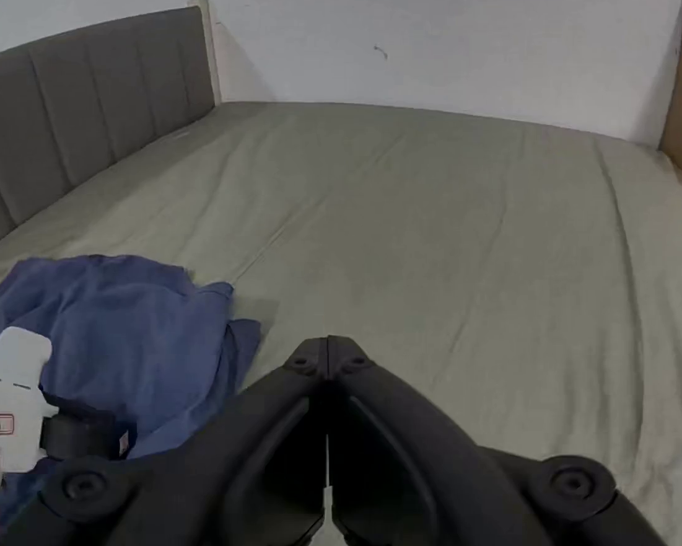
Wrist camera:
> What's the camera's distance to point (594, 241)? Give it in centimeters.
45.6
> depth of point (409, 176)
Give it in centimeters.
61.5
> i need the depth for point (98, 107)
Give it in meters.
0.635
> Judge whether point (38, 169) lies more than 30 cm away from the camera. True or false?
true
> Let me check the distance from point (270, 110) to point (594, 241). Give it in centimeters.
90.9
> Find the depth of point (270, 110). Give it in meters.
0.961
